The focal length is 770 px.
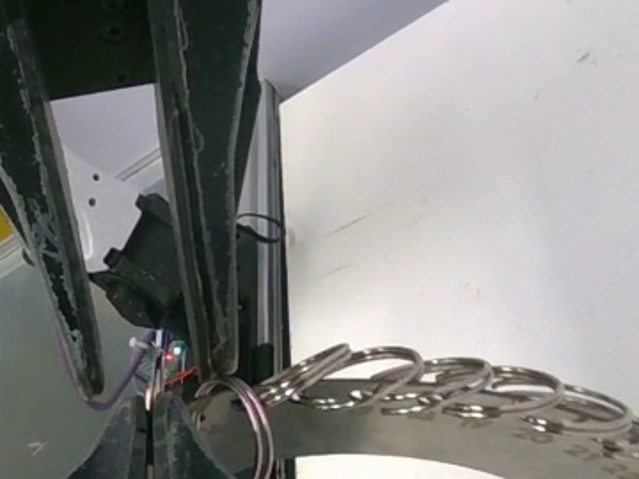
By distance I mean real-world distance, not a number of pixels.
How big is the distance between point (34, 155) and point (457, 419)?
10.6cm

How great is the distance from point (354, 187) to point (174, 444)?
1.829 ft

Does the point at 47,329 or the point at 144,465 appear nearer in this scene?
the point at 144,465

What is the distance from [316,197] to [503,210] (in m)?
0.175

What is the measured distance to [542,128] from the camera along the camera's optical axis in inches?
22.91

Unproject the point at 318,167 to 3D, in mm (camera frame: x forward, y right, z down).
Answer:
(704, -4, -63)

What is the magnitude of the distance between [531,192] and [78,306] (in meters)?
0.441

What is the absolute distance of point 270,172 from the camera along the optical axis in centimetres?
73.6

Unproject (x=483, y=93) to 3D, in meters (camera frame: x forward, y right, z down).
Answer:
(0.639, 0.120, -0.110)

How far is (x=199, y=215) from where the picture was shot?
141 mm

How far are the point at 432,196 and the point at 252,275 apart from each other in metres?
0.161

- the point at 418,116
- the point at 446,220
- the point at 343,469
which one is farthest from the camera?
the point at 418,116

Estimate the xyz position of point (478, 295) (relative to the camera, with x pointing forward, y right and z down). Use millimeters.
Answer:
(524, 99, 37)

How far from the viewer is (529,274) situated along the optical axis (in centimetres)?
51.3

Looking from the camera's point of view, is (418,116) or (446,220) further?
(418,116)

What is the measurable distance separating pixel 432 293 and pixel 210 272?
0.414m

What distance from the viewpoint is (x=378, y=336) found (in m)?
0.549

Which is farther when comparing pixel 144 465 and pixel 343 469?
pixel 343 469

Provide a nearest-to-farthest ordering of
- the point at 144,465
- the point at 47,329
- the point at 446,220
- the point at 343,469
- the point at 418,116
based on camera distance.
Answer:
the point at 144,465, the point at 343,469, the point at 446,220, the point at 418,116, the point at 47,329

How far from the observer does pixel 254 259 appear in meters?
0.668

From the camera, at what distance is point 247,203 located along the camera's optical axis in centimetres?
72.9

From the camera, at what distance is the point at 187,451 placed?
0.106 metres

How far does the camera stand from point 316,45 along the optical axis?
815 millimetres
